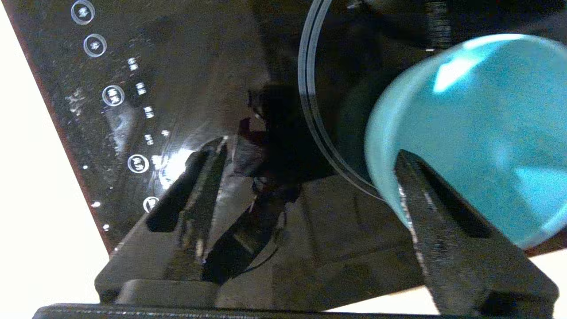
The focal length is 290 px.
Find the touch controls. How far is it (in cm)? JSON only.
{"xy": [112, 95], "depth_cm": 18.3}
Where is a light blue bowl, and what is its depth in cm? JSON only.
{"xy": [470, 133], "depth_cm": 18.7}
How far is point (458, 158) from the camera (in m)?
0.191
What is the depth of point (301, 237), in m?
0.210
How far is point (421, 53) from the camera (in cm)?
18.5
